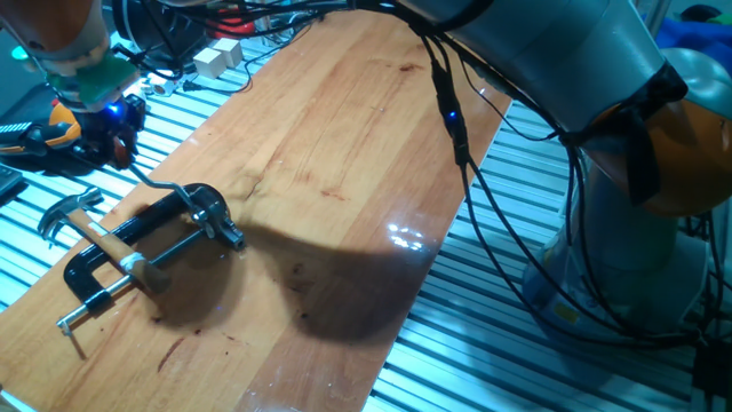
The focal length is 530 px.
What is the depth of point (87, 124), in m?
0.749
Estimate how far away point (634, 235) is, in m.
0.652
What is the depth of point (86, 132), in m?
0.766
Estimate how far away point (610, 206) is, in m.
0.665
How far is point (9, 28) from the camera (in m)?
0.574
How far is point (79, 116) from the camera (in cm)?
73.5
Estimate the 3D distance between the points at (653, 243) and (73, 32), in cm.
73.0
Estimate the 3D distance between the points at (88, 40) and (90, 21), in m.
0.026
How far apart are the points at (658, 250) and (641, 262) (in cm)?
2.6
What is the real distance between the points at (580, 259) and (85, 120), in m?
0.705
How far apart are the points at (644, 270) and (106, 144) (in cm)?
77.5
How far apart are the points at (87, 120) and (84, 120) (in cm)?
0.6
